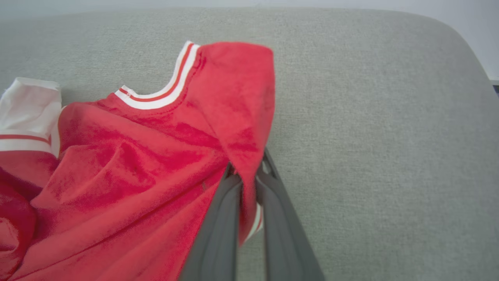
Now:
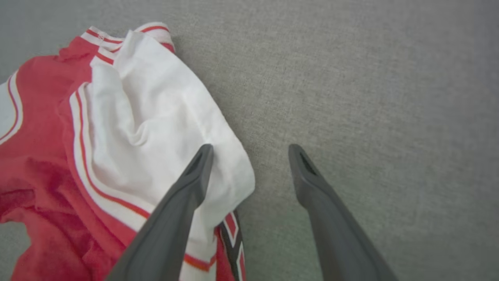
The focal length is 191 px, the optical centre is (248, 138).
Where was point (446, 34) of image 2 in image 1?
[261, 40]
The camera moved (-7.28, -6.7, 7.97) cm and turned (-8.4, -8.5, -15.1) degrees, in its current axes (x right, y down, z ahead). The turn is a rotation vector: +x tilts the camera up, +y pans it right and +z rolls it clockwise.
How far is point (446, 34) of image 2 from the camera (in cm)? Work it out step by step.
In image 1: (261, 40)
Lens distortion: too large to triangulate
Depth by eye ≈ 14.8 cm
